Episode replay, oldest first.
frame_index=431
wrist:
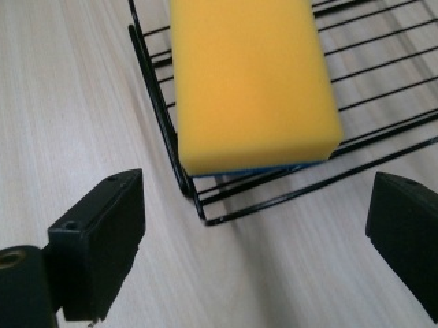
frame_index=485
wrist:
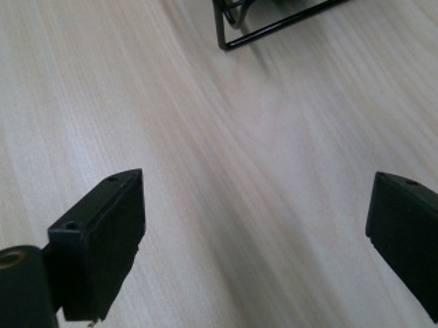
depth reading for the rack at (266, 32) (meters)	0.17
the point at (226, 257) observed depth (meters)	0.14
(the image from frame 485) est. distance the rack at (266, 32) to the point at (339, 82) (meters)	0.05
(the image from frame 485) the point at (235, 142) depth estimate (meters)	0.16
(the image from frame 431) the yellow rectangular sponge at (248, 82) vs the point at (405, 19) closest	yellow rectangular sponge at (248, 82)
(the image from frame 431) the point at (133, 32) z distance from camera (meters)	0.22
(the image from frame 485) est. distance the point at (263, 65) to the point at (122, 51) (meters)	0.08
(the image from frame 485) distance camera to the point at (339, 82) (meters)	0.16
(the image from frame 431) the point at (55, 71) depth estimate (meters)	0.22
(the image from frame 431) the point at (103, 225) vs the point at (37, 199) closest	point at (103, 225)
